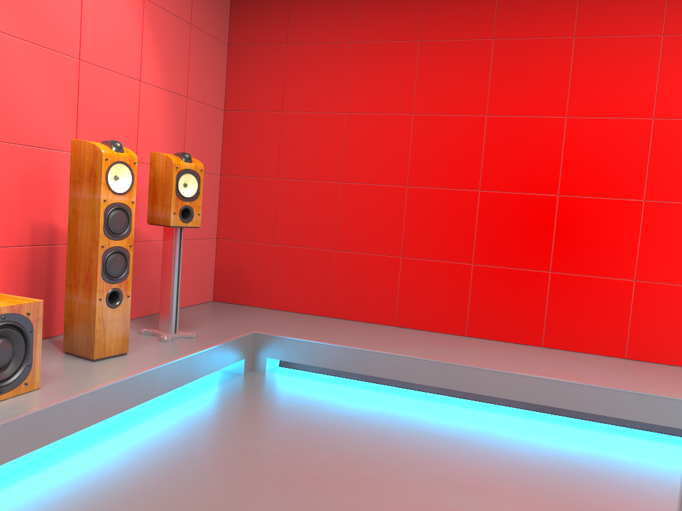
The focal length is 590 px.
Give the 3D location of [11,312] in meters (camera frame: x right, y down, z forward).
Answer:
(-1.23, 0.21, 2.20)

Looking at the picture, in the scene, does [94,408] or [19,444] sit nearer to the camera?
[19,444]

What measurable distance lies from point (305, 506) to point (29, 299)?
52.4 inches

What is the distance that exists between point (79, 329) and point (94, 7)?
5.80 feet

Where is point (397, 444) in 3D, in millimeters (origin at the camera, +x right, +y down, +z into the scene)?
(259, 869, 2718)

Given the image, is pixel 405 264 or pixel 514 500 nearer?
pixel 514 500

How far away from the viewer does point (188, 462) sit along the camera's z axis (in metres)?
2.37

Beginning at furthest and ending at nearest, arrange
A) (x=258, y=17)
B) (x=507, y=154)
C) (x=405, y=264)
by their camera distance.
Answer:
1. (x=258, y=17)
2. (x=405, y=264)
3. (x=507, y=154)

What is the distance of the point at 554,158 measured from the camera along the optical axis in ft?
12.5

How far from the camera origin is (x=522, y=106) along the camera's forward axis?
3858mm

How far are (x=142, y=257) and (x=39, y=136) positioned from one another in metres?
1.08

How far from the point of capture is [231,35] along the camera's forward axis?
4540 millimetres

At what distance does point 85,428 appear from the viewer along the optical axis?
2.62 meters

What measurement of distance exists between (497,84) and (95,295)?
9.15ft

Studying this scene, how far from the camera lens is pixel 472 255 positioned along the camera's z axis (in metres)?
4.01

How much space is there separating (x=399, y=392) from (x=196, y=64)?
8.71 feet

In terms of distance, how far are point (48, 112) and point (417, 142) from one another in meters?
2.30

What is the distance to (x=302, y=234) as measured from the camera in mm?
4422

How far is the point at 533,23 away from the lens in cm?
381

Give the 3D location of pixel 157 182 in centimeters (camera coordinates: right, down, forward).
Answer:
(-103, -41, 331)

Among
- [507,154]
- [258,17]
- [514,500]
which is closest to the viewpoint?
[514,500]

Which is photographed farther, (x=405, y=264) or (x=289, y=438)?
(x=405, y=264)

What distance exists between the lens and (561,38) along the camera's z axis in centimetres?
376
